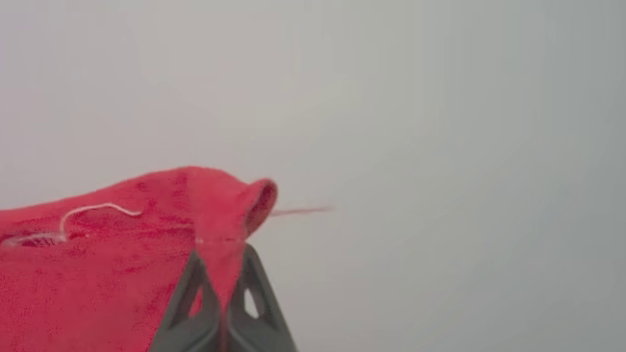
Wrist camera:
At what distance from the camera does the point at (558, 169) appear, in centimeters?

Looks like 26.0 cm.

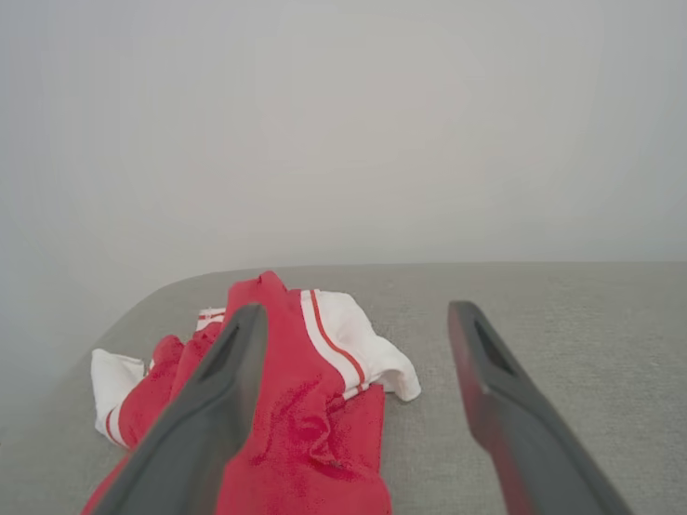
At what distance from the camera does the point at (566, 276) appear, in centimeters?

Looks like 40.6 cm.

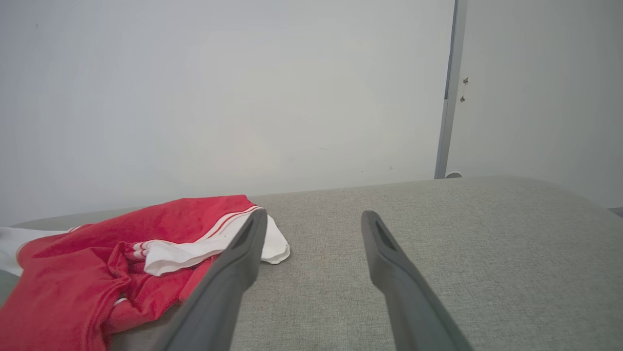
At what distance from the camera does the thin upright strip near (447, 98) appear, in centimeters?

Looks like 47.5 cm.

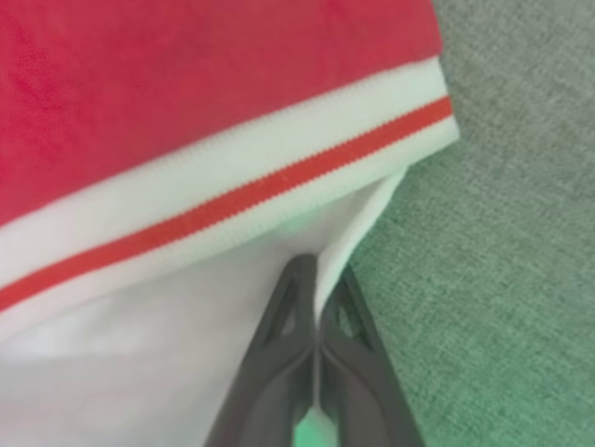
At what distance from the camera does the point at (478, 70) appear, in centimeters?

Looks like 9.3 cm.

